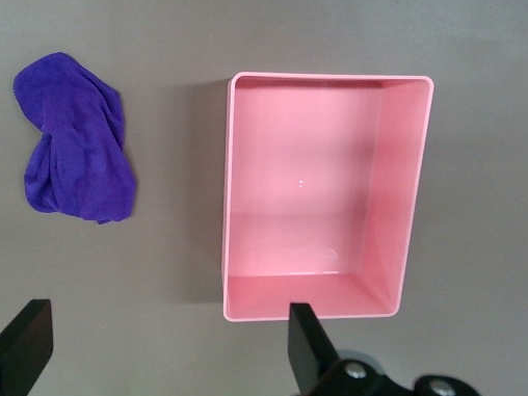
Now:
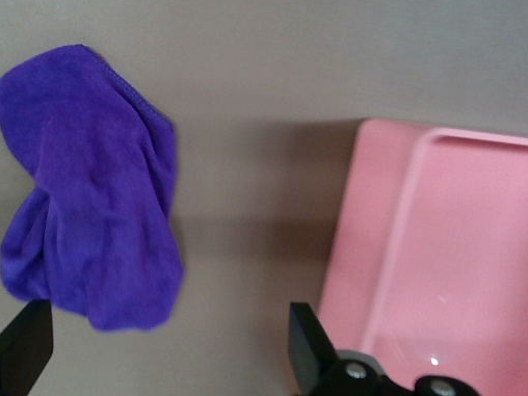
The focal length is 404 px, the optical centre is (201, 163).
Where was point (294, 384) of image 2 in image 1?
[217, 253]
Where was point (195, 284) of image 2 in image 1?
[145, 191]
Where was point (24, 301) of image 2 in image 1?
[41, 211]
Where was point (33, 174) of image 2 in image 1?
[40, 127]
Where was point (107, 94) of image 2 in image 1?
[78, 78]
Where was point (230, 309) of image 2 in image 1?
[168, 205]
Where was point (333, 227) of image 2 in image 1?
[222, 146]
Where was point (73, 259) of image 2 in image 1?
[68, 178]
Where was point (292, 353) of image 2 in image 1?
on the gripper
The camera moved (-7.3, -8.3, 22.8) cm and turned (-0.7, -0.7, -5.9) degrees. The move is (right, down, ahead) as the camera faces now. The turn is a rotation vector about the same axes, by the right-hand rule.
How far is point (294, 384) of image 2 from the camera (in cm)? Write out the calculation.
Same point in image 1: (217, 253)
Lens distortion: small
Corrected for the turn = (217, 253) rotated by (0.7, 0.7, 5.9) degrees = (213, 249)
Parallax in y = 249 - 384 = -135 px
Pixels from centre = 249 - 163 = 86 px
Depth = (focal length * move down - pixels from centre * move ahead) / parallax = (404 * (-8.3) - 86 * 22.8) / (-135) = (-3353.2 - 1960.8) / (-135) = -5314 / (-135) = 39.4 cm
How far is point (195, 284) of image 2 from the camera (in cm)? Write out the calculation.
Same point in image 1: (145, 191)
Lens distortion: small
Corrected for the turn = (145, 191) rotated by (0.7, 0.7, 5.9) degrees = (148, 180)
Parallax in y = 180 - 284 = -104 px
Pixels from centre = 180 - 163 = 17 px
Depth = (focal length * move down - pixels from centre * move ahead) / parallax = (404 * (-8.3) - 17 * 22.8) / (-104) = (-3353.2 - 387.6) / (-104) = -3740.8 / (-104) = 36.0 cm
